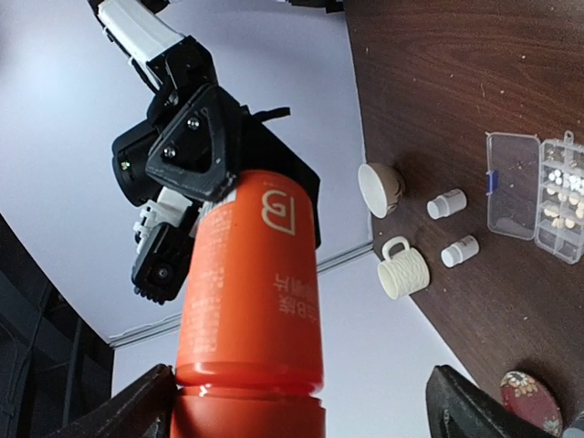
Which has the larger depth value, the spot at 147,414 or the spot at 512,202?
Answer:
spot at 512,202
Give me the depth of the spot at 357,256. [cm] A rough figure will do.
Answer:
98
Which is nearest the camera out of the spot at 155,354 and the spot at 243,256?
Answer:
spot at 243,256
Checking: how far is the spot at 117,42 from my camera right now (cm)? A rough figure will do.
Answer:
29
